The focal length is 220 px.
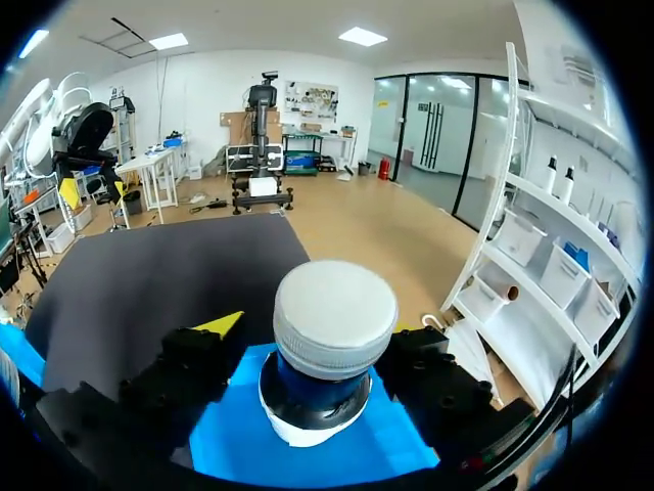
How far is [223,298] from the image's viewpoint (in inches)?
12.09

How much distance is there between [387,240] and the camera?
206.6cm

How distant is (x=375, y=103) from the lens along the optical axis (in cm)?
387.7

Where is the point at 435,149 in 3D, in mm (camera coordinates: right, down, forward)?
(1962, -1454, 2901)

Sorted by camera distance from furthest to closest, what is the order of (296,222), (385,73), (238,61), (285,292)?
(385,73), (238,61), (296,222), (285,292)

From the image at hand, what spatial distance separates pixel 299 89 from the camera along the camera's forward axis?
3.37 metres

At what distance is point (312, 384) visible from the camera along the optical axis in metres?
0.07

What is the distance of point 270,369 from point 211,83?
4.27 m

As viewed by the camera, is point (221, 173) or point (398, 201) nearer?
point (398, 201)

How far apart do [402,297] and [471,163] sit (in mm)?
2378

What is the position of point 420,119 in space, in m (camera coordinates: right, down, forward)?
(1.819, -2.072, 2.987)

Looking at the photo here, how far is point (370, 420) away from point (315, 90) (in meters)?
4.51

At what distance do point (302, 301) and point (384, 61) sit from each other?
5.00 meters

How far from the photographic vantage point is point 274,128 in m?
2.99

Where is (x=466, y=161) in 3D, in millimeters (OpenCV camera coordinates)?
(2183, -1127, 2405)

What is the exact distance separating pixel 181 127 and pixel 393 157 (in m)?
4.05

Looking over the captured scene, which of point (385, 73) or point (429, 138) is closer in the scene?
point (429, 138)

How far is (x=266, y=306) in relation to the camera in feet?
1.00

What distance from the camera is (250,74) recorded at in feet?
9.55

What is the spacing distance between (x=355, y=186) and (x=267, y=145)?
5.501 ft

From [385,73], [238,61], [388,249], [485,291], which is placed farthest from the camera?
[385,73]

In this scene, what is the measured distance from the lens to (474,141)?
2.19 meters

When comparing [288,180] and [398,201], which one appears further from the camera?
[288,180]
